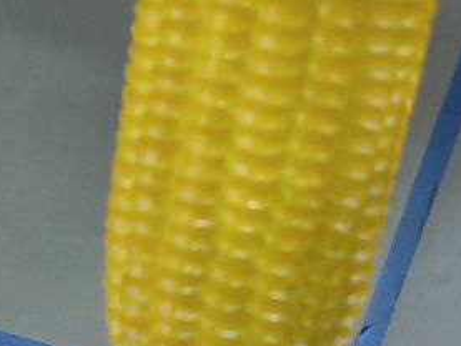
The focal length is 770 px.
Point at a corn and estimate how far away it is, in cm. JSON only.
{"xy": [287, 4], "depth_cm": 11.5}
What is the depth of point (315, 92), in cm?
11.8
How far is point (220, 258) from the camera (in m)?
0.126
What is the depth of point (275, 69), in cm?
11.7
